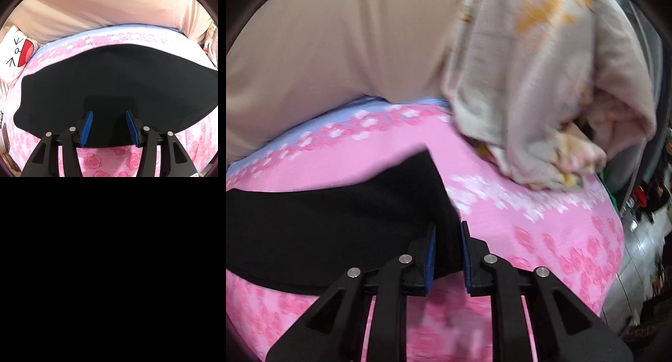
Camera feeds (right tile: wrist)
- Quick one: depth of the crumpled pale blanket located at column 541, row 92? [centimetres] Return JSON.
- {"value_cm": 19.5}
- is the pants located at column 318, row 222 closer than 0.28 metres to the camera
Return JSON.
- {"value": true}
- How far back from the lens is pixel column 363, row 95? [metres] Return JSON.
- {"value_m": 0.424}
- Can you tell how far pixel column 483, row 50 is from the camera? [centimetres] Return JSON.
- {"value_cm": 23.7}
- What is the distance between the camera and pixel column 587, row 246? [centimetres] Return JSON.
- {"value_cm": 20.9}
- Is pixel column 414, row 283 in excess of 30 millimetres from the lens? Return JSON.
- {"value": true}
